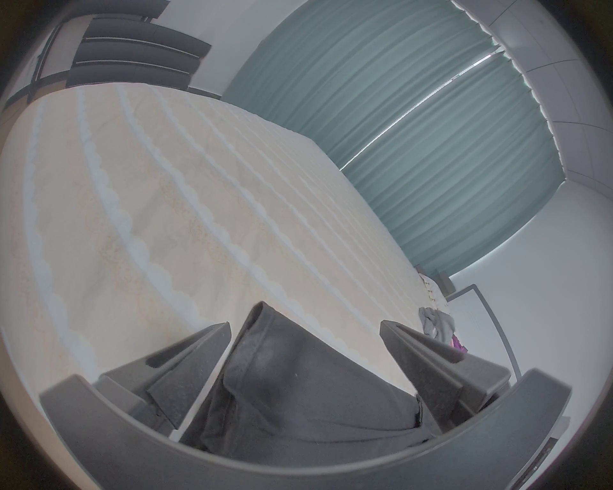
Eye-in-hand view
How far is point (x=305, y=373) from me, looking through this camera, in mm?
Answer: Maybe 132mm.
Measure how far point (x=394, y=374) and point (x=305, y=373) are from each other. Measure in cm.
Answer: Straight line: 23.0cm.
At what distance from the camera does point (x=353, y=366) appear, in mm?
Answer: Approximately 176mm.
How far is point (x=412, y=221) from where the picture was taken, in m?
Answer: The depth is 1.468m.
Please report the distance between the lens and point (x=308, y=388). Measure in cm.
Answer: Around 12.4cm.
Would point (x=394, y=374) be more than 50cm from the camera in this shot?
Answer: No
